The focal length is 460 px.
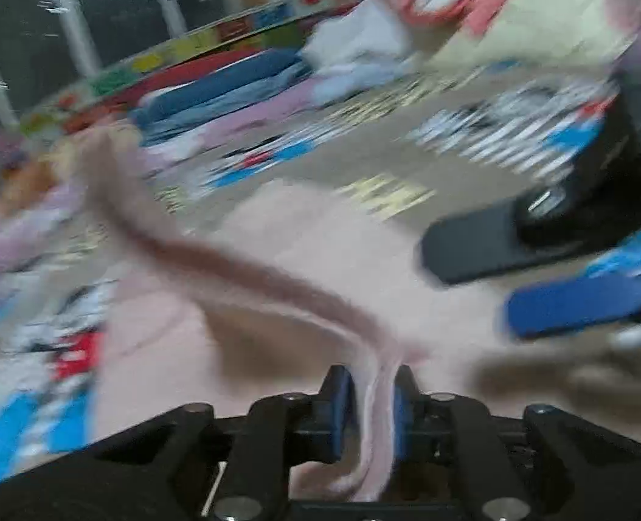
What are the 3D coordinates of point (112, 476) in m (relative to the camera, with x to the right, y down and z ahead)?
(-0.036, 0.036, 0.065)

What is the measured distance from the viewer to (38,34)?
146.2cm

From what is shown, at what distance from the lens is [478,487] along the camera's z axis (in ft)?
0.21

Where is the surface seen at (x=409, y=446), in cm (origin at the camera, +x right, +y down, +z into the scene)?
(2.0, 4.3, 9.7)

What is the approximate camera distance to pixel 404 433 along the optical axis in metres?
0.10

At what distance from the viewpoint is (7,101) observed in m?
1.48

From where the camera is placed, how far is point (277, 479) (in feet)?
0.23

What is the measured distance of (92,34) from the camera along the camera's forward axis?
60.36 inches

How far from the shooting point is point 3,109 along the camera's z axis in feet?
4.84

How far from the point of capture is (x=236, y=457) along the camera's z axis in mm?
76

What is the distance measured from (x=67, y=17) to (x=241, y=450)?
6.706 ft

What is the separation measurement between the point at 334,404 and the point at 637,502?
3.01 inches

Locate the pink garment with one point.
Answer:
(310, 245)
